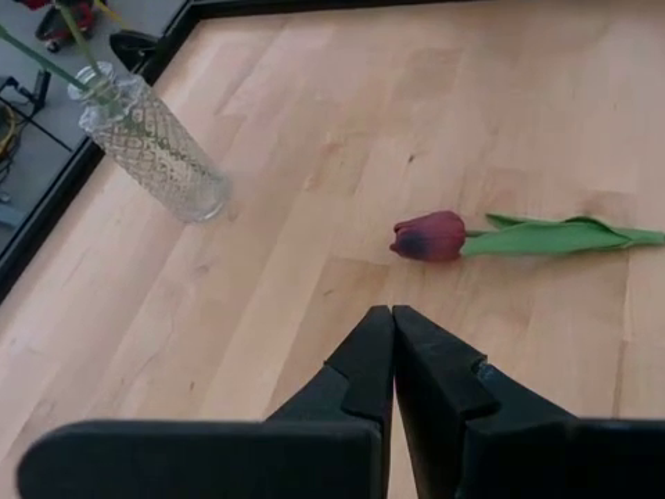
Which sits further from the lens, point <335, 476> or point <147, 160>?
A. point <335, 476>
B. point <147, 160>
B.
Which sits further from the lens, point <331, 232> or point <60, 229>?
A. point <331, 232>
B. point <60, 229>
B.
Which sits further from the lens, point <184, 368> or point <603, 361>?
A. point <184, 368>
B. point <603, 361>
A.
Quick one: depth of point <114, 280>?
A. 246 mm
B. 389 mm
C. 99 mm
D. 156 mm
B.
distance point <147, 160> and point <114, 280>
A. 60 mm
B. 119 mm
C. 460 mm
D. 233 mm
B.
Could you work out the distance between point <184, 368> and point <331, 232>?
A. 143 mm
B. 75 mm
A.
